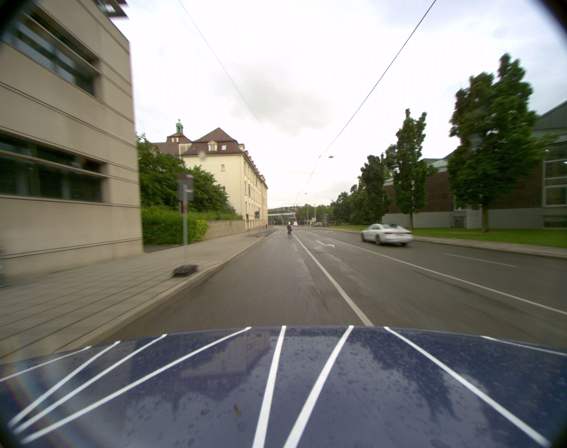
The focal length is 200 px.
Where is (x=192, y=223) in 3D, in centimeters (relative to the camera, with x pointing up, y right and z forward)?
(23, -776, 1682)

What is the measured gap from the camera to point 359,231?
33038 millimetres

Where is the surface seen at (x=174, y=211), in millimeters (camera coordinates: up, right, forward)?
(1501, -11029, 20029)

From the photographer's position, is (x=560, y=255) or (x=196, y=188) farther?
(x=196, y=188)

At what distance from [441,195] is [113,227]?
39080mm

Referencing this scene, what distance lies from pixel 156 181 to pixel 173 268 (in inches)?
636

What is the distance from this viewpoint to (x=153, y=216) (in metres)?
16.2

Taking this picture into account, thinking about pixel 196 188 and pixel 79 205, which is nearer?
pixel 79 205

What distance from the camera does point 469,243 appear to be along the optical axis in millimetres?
13641

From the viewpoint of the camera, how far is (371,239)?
1461 centimetres

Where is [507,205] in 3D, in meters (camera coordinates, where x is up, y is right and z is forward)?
(2.21, 24.00, 21.40)

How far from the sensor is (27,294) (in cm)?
489

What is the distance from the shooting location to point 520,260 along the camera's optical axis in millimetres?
8680

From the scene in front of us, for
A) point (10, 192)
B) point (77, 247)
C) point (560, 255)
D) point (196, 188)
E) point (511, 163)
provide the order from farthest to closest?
1. point (196, 188)
2. point (511, 163)
3. point (560, 255)
4. point (77, 247)
5. point (10, 192)

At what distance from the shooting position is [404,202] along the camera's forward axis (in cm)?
2848

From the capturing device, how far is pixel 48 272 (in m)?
6.24

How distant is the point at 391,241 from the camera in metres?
11.6

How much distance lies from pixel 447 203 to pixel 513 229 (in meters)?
9.98

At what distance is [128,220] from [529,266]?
16746 mm

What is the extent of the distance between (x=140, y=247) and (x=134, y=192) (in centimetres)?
278

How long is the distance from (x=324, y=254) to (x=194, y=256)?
703 centimetres

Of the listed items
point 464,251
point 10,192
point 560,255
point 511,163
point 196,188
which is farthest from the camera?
point 196,188

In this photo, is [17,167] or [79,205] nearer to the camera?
[17,167]
